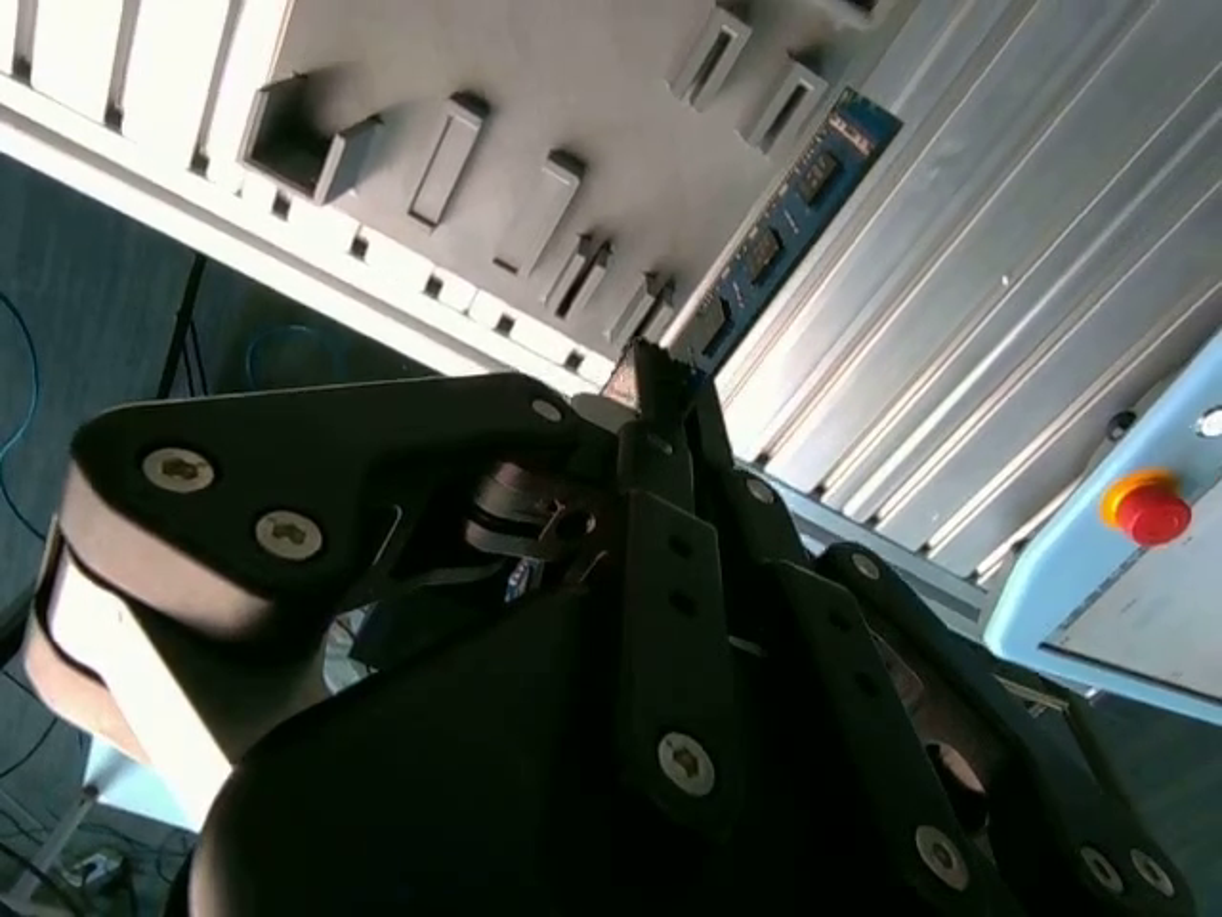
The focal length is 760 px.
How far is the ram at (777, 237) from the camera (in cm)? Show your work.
Physical size ~ 5.7 cm
Edges: (690, 359), (874, 105)
Size in pixels = sqrt((874 - 690)**2 + (359 - 105)**2) = 314 px
Depth = focal length * physical size / size in pixels = 760 * 5.7 / 314 = 13.8 cm
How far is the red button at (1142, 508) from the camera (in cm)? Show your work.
Physical size ~ 3.6 cm
Edges: (1127, 477), (1161, 545)
Size in pixels = sqrt((1161 - 1127)**2 + (545 - 477)**2) = 76 px
Depth = focal length * physical size / size in pixels = 760 * 3.6 / 76 = 36.0 cm
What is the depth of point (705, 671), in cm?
7.9
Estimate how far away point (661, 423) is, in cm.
13.2
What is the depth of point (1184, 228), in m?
0.339
